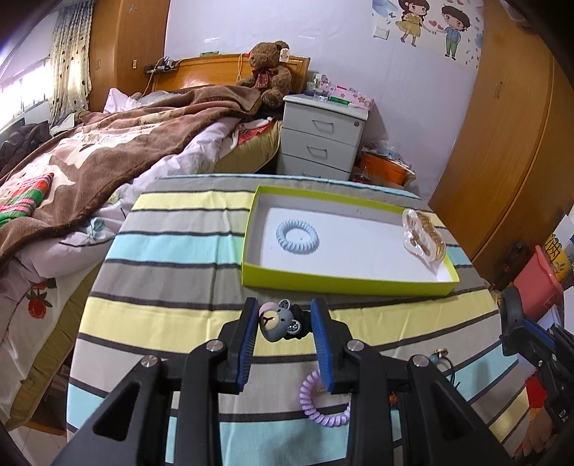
[INFO] the striped cloth at <172, 315> to the grey nightstand at <321, 143> straight line: 101.4 cm.
[INFO] camera range to the green tray at <344, 285>: 21.5 cm.
[INFO] estimated depth of the spot at <326, 279>: 20.8 cm.
[INFO] the striped cloth at <172, 315> camera range: 18.5 cm.
[INFO] the grey nightstand at <321, 143> distance from lens: 97.6 cm.
[INFO] camera-to-gold hair clip at <423, 237> distance: 27.4 cm.
[INFO] farther from viewpoint the spot at <305, 80> vs the spot at <99, 278>: The spot at <305, 80>.
